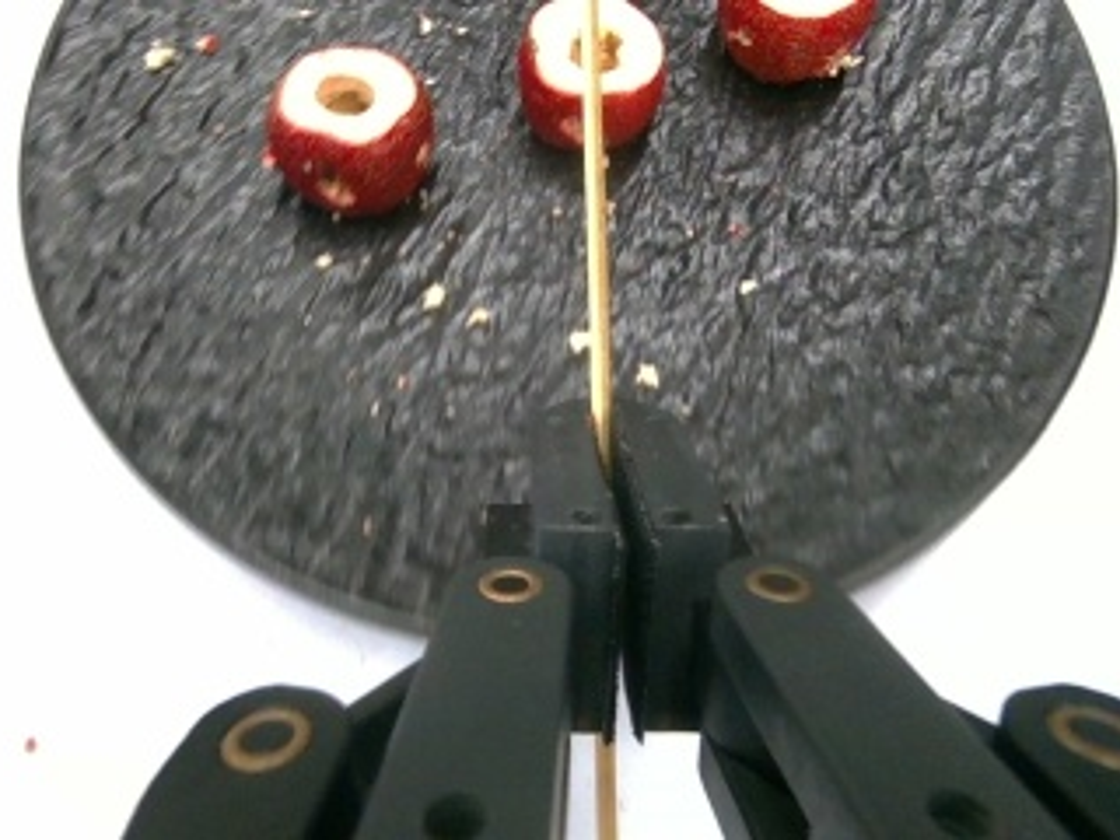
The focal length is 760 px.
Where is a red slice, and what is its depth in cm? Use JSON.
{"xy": [348, 103], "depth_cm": 14.4}
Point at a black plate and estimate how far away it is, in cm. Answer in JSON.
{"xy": [313, 411], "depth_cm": 13.3}
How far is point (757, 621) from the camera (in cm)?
6.5
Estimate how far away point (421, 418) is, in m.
0.14
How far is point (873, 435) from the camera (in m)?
0.13
